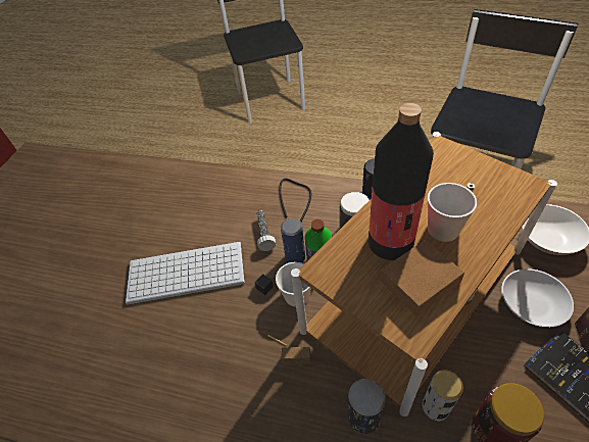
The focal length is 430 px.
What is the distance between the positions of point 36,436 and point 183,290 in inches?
16.60

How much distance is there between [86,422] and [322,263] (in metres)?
0.607

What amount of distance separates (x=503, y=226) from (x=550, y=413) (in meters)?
0.378

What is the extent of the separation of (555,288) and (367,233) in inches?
19.43

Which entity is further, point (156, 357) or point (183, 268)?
point (183, 268)

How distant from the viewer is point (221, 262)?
1135 mm

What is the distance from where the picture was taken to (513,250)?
42.95 inches

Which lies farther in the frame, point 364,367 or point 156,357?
point 156,357

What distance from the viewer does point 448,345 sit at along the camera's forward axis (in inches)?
37.38

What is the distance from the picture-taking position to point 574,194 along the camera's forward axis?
231.2cm

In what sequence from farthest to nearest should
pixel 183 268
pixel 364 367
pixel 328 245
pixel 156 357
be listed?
1. pixel 183 268
2. pixel 156 357
3. pixel 364 367
4. pixel 328 245

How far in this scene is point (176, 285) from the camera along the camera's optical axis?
3.612 ft

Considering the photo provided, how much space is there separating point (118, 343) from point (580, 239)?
115.1 cm

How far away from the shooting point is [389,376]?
0.917m

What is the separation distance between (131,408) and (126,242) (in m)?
0.470

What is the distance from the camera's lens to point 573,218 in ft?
3.657

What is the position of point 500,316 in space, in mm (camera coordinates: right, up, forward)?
(468, -218, 1000)

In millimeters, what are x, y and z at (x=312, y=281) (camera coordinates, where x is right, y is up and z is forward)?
(34, -112, 809)

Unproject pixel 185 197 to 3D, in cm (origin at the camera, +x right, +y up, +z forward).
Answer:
(-33.5, 7.2, 132.3)

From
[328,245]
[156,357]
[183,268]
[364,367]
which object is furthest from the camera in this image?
[183,268]

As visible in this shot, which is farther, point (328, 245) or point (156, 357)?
point (156, 357)

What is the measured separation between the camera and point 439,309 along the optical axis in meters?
0.753

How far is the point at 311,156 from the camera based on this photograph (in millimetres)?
2664
